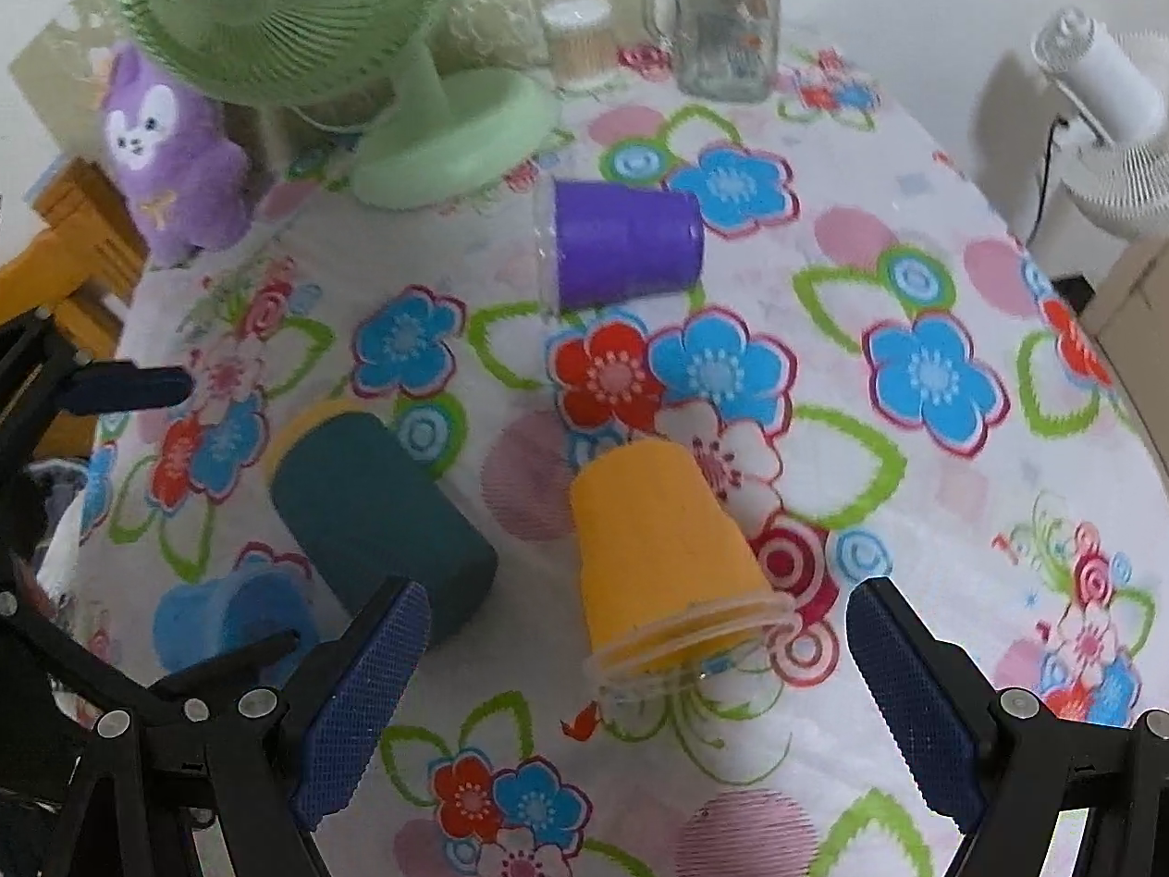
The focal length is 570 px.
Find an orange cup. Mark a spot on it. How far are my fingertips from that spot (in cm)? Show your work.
Where the fingertips would meet: at (641, 585), depth ≈ 12.9 cm
Orange cup: at (660, 553), depth ≈ 17.8 cm
Ahead = object depth - fingertip depth = 17.8 - 12.9 = 4.9 cm
Right of the fingertips ≈ 0.7 cm
Down from the fingertips ≈ 0.3 cm
Distance = sqrt(ahead^2 + right^2 + down^2) = sqrt(4.9^2 + 0.7^2 + 0.3^2) = 5.0 cm
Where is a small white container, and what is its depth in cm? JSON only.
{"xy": [581, 41], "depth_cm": 36.6}
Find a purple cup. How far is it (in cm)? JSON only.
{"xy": [623, 244], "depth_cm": 25.6}
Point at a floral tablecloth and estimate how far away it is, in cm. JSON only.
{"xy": [938, 499], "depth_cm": 23.6}
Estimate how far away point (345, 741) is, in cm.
7.3
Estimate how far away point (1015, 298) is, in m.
0.282
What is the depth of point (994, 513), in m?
0.229
